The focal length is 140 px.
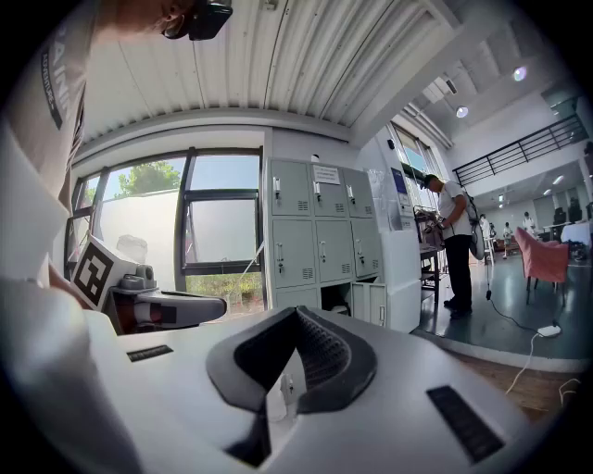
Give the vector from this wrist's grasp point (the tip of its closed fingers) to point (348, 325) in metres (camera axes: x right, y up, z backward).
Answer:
(0.040, -0.003, 0.029)

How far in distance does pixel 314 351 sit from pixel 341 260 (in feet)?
3.046

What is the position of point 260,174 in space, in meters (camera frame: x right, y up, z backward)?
(-0.450, 0.788, -1.624)

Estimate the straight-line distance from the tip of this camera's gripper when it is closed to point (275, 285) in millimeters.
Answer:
749

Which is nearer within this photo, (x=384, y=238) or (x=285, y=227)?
(x=285, y=227)

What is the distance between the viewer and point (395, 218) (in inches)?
49.81

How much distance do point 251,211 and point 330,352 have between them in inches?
64.23

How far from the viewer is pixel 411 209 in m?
1.939

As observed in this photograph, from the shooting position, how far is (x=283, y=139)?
1.454 m

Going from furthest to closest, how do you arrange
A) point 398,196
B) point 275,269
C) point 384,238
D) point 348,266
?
point 398,196 → point 384,238 → point 348,266 → point 275,269

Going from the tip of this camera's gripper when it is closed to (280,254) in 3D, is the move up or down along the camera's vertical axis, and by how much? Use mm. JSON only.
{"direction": "down", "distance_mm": 47}

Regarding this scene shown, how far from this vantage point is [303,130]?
4.996ft

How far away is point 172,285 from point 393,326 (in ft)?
7.213

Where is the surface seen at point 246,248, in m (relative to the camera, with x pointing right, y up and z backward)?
(-0.556, -0.121, -1.498)

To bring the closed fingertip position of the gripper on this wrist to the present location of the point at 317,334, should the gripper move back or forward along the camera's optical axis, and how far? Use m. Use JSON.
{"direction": "back", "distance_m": 0.027}

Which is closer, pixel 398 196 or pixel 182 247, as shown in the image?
pixel 182 247

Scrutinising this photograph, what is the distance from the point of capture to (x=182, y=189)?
1.314 meters

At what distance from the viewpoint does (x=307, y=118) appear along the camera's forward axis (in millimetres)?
1471

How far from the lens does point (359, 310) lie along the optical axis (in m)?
0.888

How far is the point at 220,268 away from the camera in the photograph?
1373mm

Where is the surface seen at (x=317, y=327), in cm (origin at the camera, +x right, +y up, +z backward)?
(1.3, -5.8, -8.1)

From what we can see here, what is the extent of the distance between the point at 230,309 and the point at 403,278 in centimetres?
175.9

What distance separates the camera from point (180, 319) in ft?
0.367

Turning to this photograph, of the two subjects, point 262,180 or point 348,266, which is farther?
point 262,180

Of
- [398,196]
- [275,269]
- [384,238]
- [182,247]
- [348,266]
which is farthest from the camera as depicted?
[398,196]

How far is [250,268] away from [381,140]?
9.825ft

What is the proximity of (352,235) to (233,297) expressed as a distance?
1.353 m
